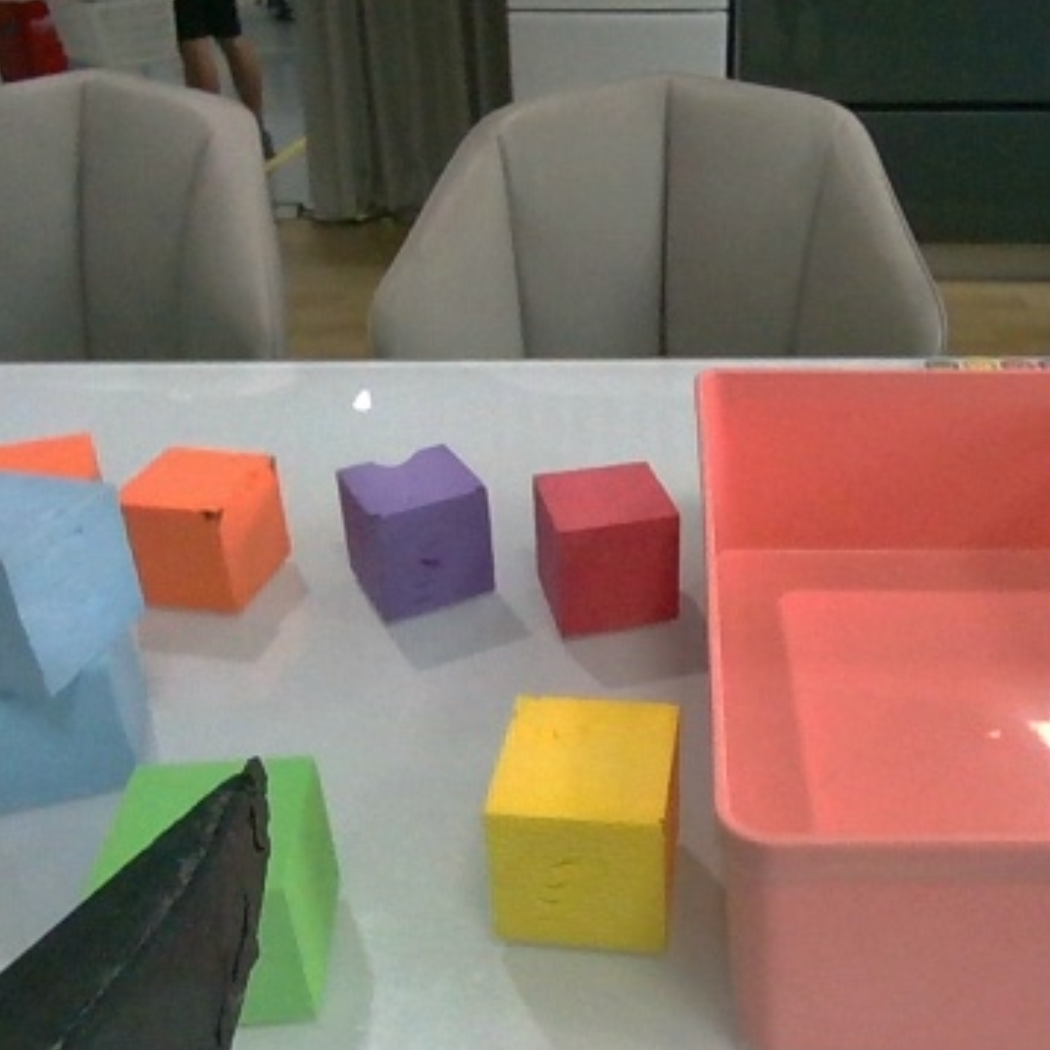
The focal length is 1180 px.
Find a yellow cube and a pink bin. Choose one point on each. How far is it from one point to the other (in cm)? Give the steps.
Yellow cube: at (583, 822), depth ≈ 37.5 cm
Pink bin: at (966, 883), depth ≈ 31.2 cm
Offset in the image plane ≈ 10.3 cm
Depth offset = 37.5 - 31.2 = 6.3 cm
Total distance = √(offset in the image plane² + depth offset²) = √(10.3² + 6.3²) = 12.1 cm
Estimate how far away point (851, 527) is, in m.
0.624
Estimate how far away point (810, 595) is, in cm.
59.5
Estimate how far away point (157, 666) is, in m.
0.557
